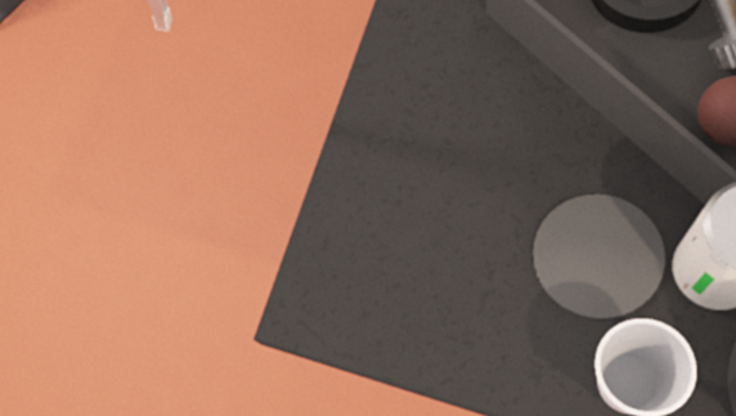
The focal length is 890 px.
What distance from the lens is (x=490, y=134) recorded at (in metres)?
0.771

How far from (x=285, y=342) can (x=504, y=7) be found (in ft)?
1.125

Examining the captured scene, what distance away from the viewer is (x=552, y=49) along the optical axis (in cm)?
74.8

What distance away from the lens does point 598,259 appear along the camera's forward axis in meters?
0.720

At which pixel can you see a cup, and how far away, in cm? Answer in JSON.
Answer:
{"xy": [645, 368], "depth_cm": 68.9}

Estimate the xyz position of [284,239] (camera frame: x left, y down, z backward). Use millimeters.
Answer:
(164, 62, -1733)

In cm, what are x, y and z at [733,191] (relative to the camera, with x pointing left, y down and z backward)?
(-24.8, -1.1, -60.3)

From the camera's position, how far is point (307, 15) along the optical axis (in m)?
1.885

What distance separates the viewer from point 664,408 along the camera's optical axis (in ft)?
1.989

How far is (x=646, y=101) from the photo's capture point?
681mm

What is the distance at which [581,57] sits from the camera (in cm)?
71.4

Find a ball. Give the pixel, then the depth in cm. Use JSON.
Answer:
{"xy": [735, 111], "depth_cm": 68.8}

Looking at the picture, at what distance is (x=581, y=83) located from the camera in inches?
29.56
